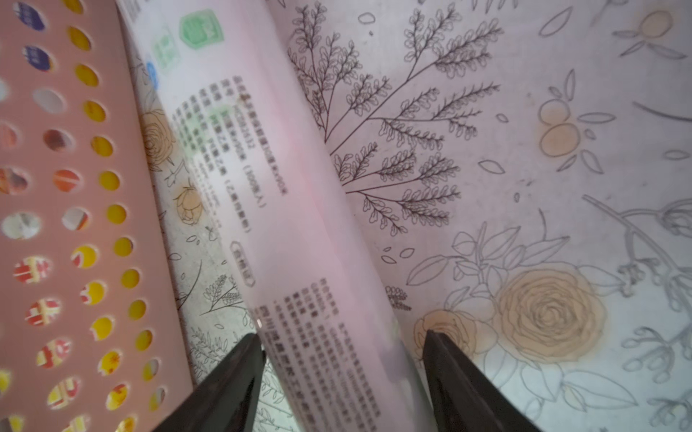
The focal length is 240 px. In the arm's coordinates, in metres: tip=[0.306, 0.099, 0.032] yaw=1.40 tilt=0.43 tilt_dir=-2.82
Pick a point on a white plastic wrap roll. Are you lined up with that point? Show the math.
White plastic wrap roll: at (210, 48)
Where the gripper would land: (353, 318)
Gap right in the picture ≈ -0.040 m
Gap up in the picture ≈ 0.101 m
Picture right, in the arm's axes = (cos(yaw), sin(yaw)) = (cos(1.40), sin(1.40)) = (0.170, 0.985)
Picture up, in the arm's axes = (-sin(yaw), cos(yaw)) = (-0.985, 0.170)
Move = gap right · picture right + gap up · picture up = -0.040 · (0.170, 0.985) + 0.101 · (-0.985, 0.170) = (-0.106, -0.022) m
New position = tip + move = (0.306, 0.099) + (-0.106, -0.022) = (0.200, 0.077) m
Length of the move = √((-0.106)² + (-0.022)²) = 0.108 m
Lined up (within 0.02 m)? 0.108 ≥ 0.02, so no
